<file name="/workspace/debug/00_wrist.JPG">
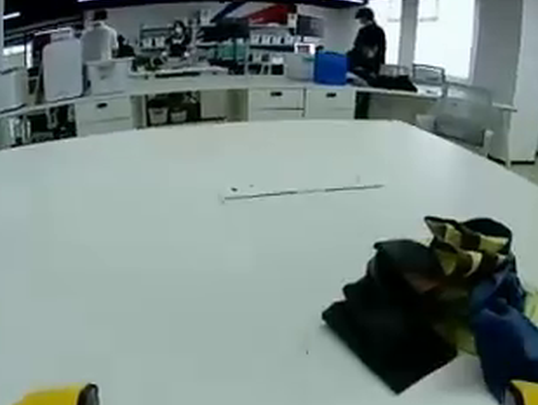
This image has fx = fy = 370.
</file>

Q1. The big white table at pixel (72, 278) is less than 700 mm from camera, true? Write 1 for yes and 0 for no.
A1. 1

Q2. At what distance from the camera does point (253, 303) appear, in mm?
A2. 336 mm

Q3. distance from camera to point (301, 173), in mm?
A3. 682 mm

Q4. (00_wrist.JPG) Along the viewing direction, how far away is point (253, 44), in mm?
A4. 5697 mm

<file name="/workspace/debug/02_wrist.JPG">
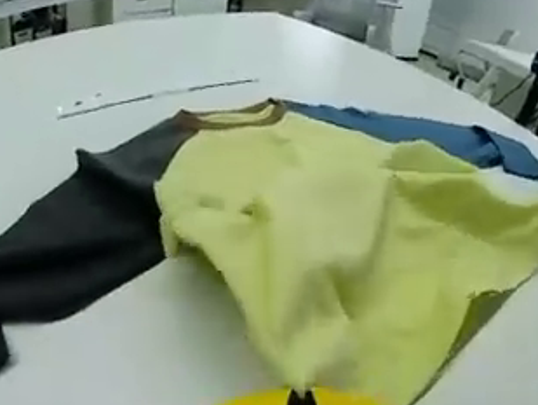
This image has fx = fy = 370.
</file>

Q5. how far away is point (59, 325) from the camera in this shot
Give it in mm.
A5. 182 mm

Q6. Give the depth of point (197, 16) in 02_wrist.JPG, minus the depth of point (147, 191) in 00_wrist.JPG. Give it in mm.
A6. 371 mm

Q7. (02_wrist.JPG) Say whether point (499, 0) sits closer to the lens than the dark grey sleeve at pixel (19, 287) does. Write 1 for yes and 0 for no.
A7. 0

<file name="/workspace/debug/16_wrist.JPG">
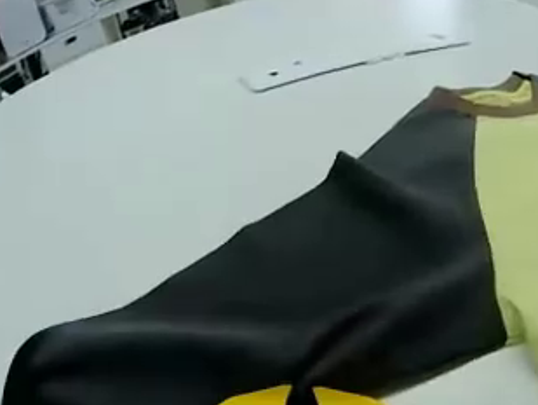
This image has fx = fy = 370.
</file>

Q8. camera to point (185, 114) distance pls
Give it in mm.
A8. 343 mm

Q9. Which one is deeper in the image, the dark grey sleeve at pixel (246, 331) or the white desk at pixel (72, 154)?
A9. the white desk

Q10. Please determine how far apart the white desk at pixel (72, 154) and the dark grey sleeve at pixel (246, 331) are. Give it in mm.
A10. 297 mm

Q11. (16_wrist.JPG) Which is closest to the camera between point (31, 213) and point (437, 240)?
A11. point (437, 240)

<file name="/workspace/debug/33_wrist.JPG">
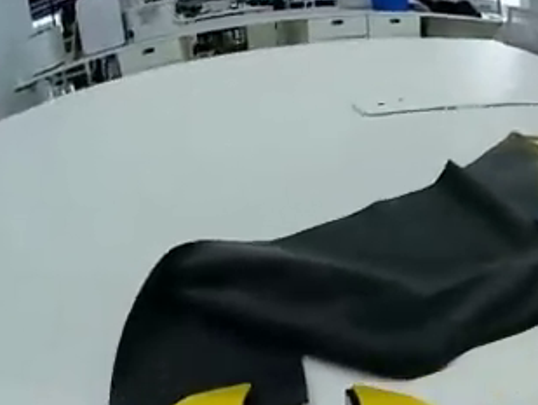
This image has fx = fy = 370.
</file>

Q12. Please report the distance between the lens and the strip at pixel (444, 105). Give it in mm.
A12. 418 mm

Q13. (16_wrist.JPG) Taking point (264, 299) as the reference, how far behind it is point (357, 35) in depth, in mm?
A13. 284 mm

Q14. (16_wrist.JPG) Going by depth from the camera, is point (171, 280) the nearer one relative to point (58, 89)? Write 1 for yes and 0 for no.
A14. 1

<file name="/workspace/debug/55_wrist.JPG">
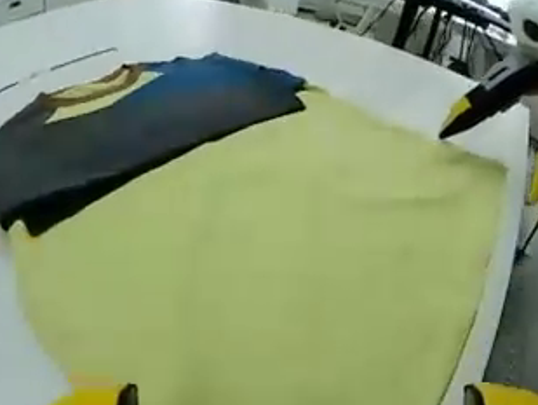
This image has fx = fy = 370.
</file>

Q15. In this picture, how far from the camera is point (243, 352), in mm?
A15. 156 mm

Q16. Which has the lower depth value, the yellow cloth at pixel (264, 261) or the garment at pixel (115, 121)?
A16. the yellow cloth

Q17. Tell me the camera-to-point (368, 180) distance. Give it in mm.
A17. 271 mm

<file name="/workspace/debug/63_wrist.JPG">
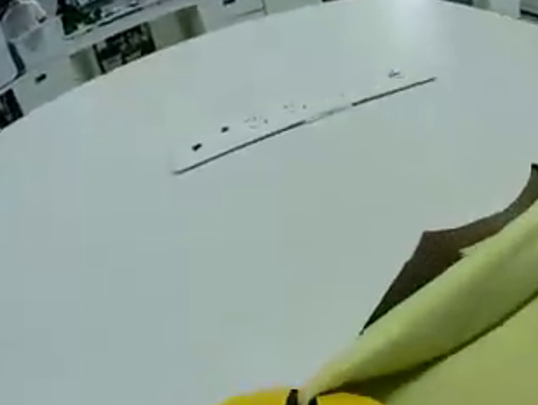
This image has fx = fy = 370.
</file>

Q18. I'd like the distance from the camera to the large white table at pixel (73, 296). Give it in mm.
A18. 218 mm

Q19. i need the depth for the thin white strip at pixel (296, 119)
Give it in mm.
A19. 335 mm

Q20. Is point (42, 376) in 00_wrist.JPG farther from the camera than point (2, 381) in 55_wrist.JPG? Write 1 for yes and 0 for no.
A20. 1

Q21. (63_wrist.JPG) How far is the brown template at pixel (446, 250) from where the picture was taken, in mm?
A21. 176 mm

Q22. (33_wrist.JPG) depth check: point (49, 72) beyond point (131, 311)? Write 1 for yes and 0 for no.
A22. 1

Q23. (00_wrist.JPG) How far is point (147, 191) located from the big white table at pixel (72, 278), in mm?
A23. 254 mm

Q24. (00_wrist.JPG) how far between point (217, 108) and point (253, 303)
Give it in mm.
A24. 4535 mm

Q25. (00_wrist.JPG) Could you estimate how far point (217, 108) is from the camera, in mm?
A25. 4631 mm

